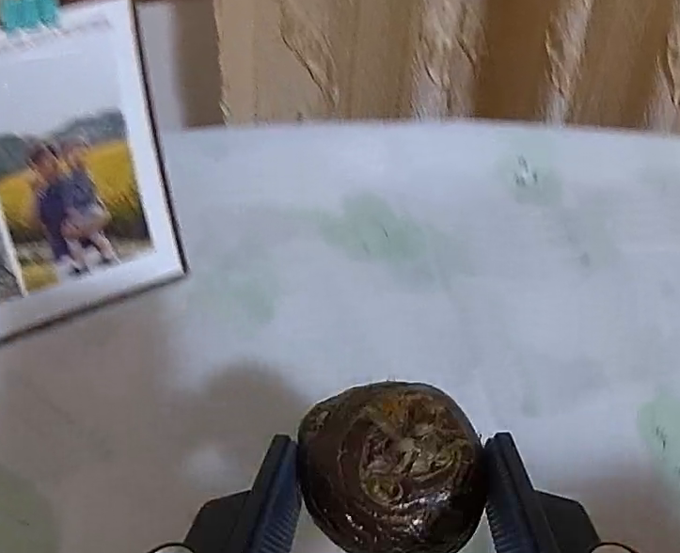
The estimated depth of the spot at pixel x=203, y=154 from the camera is 34 cm.
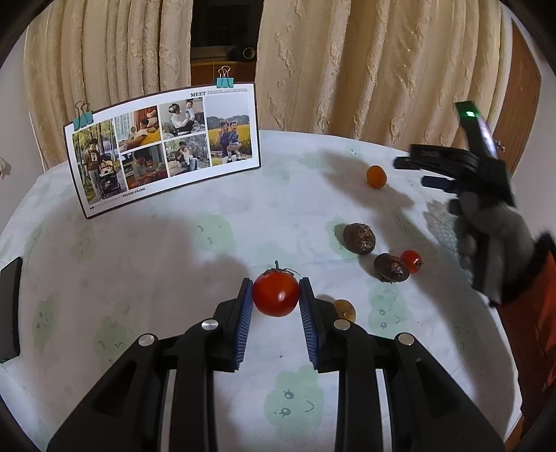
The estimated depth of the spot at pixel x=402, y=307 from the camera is 19 cm.
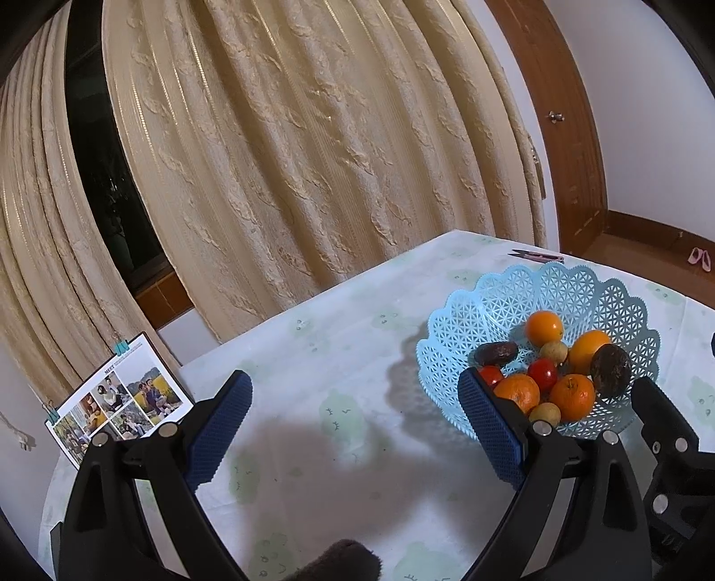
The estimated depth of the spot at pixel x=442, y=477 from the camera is 16 cm.
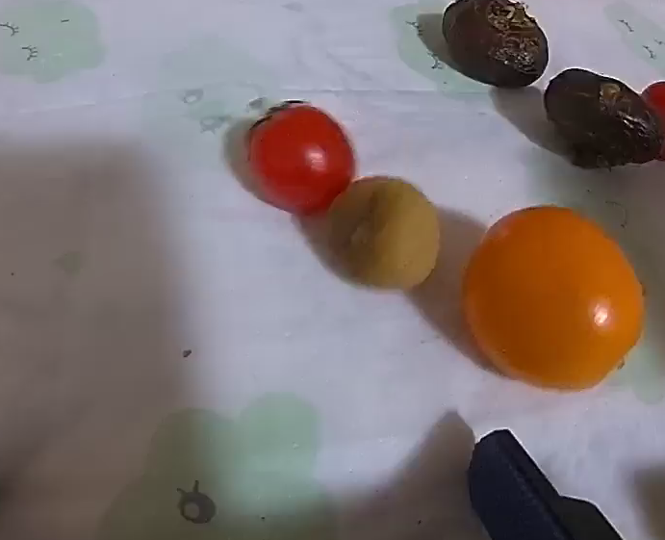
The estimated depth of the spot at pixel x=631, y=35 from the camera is 25 cm.
